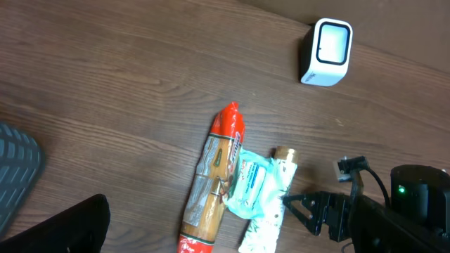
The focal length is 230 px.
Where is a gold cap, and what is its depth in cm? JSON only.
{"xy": [286, 154], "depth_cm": 45.0}
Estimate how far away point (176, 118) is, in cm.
45.9
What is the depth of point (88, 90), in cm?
43.9
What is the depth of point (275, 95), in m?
0.512
